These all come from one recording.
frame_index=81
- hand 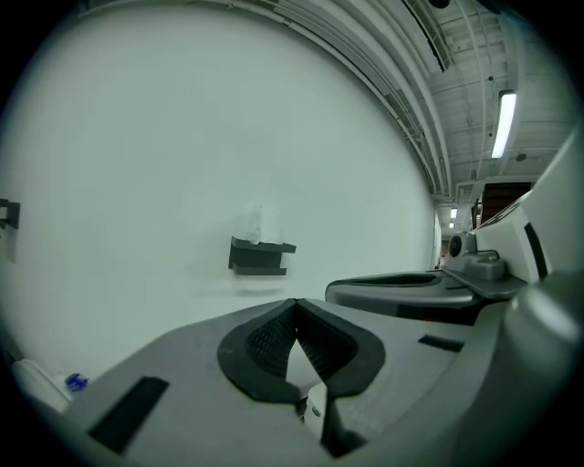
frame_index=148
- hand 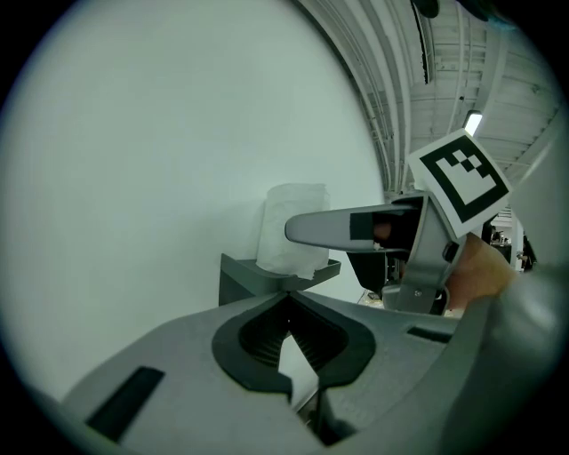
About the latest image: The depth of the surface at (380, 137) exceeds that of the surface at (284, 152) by 109.7 centimetres.
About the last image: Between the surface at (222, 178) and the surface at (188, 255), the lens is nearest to the surface at (188, 255).
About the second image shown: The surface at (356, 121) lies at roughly 74.0 centimetres from the camera.
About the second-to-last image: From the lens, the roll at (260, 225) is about 33.3 centimetres away.
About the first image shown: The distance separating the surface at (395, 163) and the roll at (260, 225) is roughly 137.4 centimetres.
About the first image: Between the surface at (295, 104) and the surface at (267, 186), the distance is 42.5 centimetres.
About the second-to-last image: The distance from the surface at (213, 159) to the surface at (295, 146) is 30.7 centimetres.
